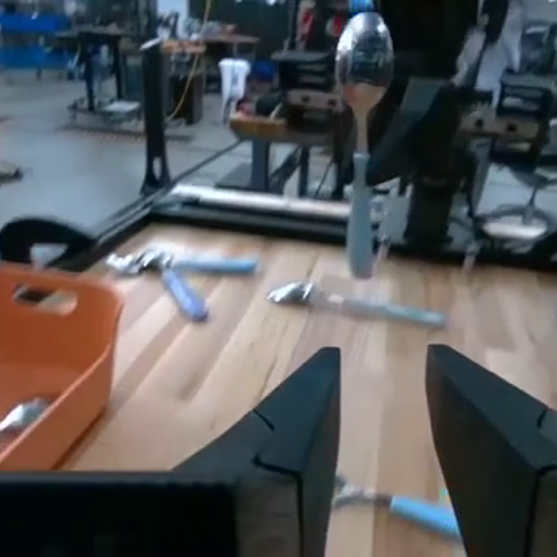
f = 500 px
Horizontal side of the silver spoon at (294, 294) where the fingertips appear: right
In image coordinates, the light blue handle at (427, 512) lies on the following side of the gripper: right.
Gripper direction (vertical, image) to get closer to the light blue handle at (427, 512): down.
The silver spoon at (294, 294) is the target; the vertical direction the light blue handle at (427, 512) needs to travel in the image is up.
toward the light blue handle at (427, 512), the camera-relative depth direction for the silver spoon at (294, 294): closer
